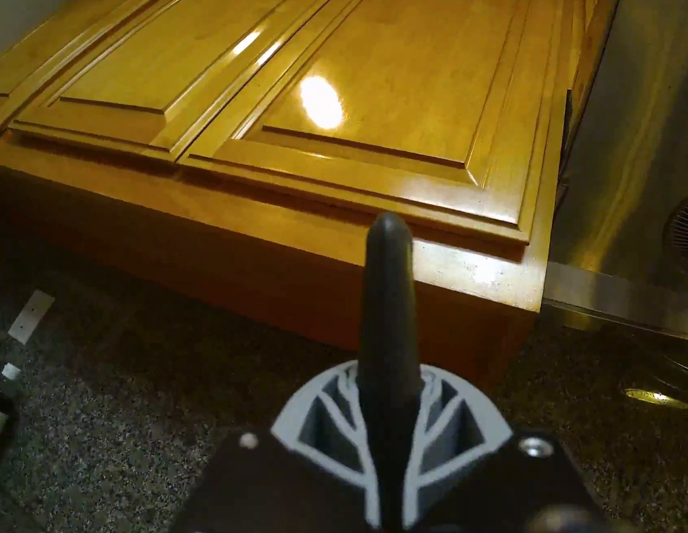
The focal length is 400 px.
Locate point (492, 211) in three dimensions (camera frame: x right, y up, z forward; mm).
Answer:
(142, 52, 367)

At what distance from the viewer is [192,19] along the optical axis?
2.329 feet

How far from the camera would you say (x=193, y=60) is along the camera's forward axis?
61.1 centimetres

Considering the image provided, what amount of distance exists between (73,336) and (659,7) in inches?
38.30

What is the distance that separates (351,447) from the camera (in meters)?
0.083

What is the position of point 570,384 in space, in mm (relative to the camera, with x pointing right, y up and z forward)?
(334, -180, 546)

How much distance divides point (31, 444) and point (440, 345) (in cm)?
70.9

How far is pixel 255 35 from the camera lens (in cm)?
63.1

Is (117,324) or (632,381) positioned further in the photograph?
(117,324)

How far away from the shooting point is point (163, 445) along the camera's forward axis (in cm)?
59.9

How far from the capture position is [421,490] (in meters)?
0.070

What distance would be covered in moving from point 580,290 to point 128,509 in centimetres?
75.5

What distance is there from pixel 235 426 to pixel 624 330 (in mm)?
607

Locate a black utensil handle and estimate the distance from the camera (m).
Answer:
[386, 300], 0.108 m

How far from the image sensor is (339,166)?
0.432m

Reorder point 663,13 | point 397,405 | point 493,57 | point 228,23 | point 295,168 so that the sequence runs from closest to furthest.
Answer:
point 397,405
point 663,13
point 295,168
point 493,57
point 228,23

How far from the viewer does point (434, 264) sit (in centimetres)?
37.1

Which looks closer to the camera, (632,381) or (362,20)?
(632,381)
